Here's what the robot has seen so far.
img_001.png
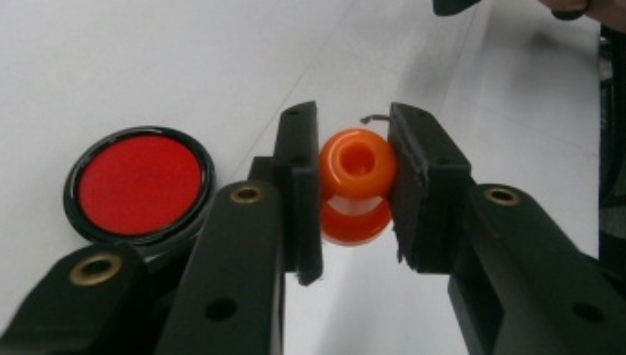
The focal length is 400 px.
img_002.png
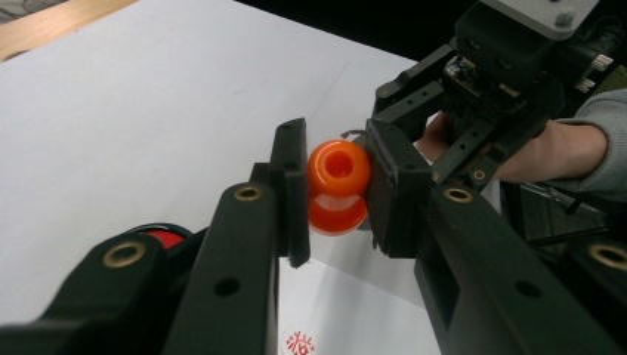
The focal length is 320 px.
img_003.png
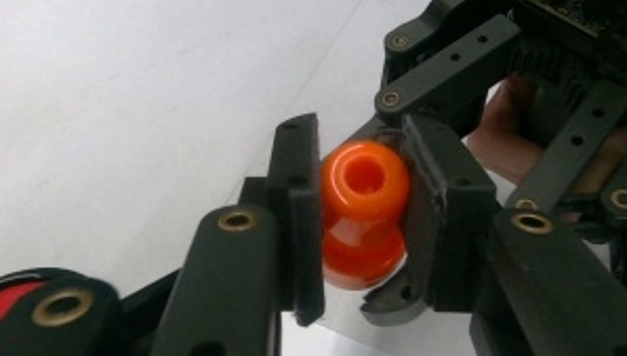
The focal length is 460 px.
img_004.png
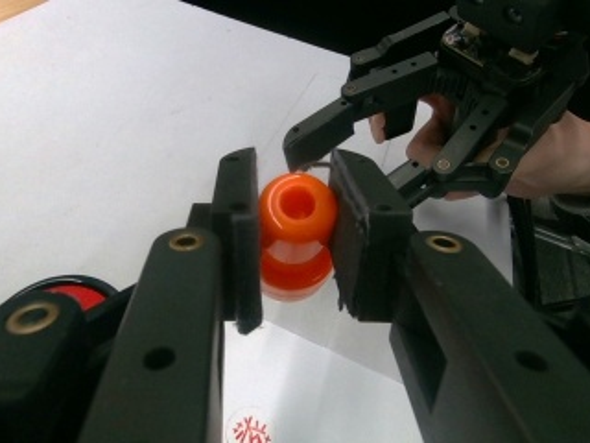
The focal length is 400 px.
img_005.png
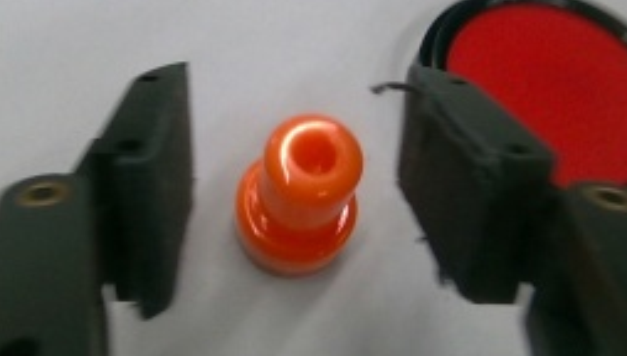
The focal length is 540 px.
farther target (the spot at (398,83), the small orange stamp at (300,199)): spot at (398,83)
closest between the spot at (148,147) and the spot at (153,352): spot at (148,147)
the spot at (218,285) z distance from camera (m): 0.114
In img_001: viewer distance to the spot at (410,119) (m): 0.098
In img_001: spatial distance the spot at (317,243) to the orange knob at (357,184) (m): 0.021
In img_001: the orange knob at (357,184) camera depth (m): 0.098
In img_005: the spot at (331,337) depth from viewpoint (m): 0.114
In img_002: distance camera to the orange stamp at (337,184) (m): 0.097
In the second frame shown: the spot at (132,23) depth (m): 0.392
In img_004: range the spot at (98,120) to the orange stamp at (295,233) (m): 0.269
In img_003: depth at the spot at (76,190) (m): 0.230
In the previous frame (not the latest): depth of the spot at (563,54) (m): 0.191
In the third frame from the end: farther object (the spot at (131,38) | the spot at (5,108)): spot at (131,38)
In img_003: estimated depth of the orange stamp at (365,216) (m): 0.096
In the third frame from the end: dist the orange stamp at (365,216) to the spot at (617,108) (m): 0.077
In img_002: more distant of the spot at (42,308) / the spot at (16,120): spot at (16,120)
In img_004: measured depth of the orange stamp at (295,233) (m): 0.098
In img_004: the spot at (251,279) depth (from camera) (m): 0.083
